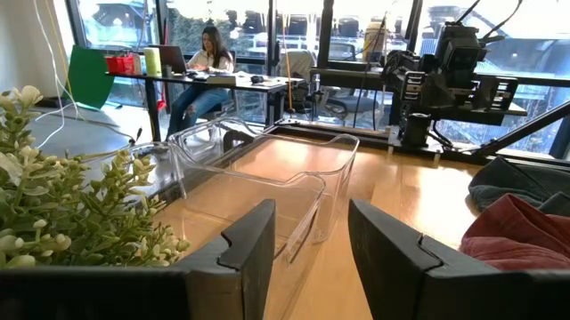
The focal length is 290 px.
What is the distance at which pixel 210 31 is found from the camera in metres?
3.231

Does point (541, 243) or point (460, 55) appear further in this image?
point (460, 55)

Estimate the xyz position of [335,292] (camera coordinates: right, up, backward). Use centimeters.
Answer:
(5.0, -13.5, -30.0)

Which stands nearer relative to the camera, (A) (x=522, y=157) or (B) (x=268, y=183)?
(B) (x=268, y=183)

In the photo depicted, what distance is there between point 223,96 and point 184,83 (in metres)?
0.715

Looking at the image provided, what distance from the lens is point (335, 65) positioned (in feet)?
4.136

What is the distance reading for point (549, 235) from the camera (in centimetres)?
31.8

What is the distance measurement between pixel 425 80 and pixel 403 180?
0.632 feet

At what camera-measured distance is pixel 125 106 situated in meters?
3.742

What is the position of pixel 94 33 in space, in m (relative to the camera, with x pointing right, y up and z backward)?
(-2.708, 1.824, -4.007)

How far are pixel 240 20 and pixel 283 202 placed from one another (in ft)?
11.826

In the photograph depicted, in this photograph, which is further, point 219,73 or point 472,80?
point 219,73

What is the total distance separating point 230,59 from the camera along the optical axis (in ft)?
10.748

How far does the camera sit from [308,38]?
3420 millimetres

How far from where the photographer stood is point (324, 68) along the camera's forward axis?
4.156 ft

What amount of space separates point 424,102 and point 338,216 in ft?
0.920

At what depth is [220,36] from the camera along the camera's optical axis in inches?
129.22
